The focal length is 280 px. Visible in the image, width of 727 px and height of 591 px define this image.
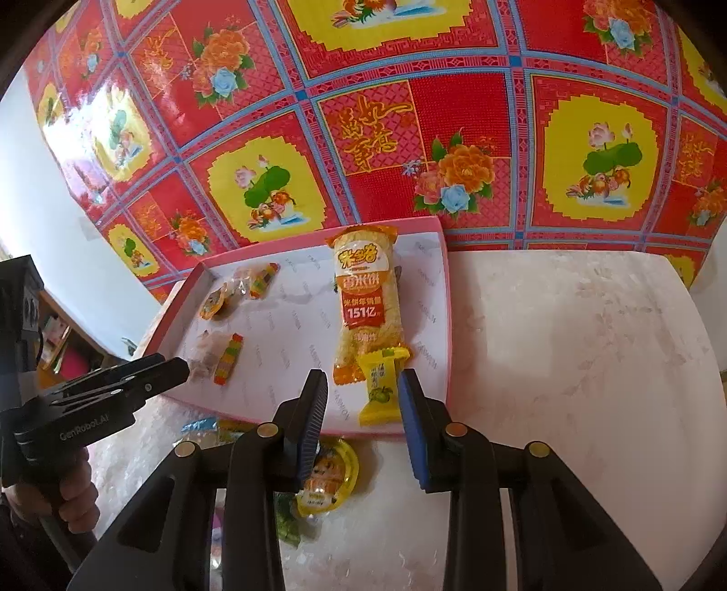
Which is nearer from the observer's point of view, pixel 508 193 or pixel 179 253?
pixel 508 193

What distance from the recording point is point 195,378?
8.59 inches

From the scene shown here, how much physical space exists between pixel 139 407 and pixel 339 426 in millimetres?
128

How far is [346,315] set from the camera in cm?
17.1

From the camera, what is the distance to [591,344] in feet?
0.452

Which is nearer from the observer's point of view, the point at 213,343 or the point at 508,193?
the point at 508,193

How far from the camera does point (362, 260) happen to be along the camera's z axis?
0.574 ft

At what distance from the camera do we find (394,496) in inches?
4.87

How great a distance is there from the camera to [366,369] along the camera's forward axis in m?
0.165

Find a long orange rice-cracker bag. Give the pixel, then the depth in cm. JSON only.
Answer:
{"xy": [367, 305], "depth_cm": 17.0}

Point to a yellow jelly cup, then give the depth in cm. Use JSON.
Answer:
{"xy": [330, 478], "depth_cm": 12.4}

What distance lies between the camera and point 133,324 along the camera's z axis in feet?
2.079

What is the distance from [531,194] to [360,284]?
153 mm

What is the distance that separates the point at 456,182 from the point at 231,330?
0.235 metres

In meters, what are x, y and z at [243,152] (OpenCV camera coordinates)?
(-0.102, -0.130, 0.196)

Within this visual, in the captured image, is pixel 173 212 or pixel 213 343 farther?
pixel 173 212

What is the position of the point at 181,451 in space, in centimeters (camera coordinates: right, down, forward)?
(-5.3, 4.3, 6.0)

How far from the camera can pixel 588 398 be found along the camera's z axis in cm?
11.9

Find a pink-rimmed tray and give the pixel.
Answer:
[447, 318]

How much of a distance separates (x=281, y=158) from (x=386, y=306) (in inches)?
5.82

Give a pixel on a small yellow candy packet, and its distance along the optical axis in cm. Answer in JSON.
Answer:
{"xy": [381, 387], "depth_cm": 15.0}
